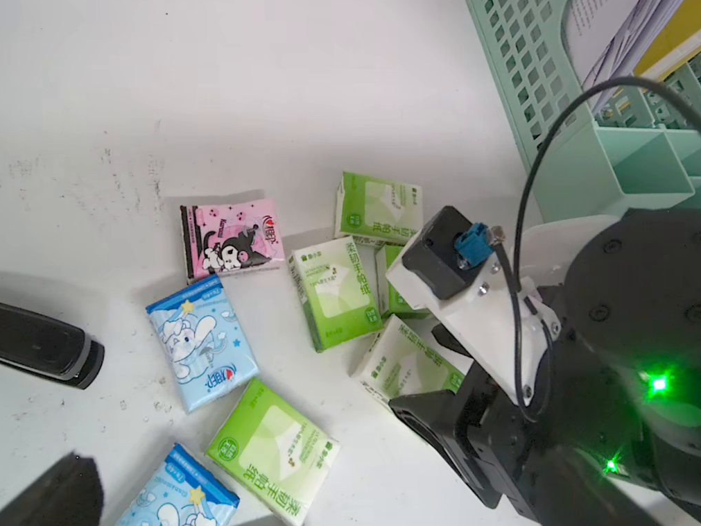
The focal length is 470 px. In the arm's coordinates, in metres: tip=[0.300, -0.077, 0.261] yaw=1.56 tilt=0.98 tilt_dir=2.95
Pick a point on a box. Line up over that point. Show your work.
Box: at (328, 274)
Spot straight below the gripper: (228, 473)
Offset right in the picture ≈ 0.065 m
Offset up in the picture ≈ 0.127 m
Picture right, in the arm's axes = (cos(yaw), sin(yaw)) = (cos(1.56), sin(1.56)) = (0.011, 1.000)
Picture up, in the arm's axes = (-sin(yaw), cos(yaw)) = (-1.000, 0.011)
Move = offset right * picture right + offset up * picture up = 0.065 * (0.011, 1.000) + 0.127 * (-1.000, 0.011) = (-0.126, 0.066) m
Target = tip + move = (0.300, -0.077) + (-0.126, 0.066) = (0.174, -0.011) m
Length of the move = sqrt((-0.126)^2 + 0.066^2) = 0.142 m
Lined up already (within 0.02 m)? 0.142 >= 0.02, so no
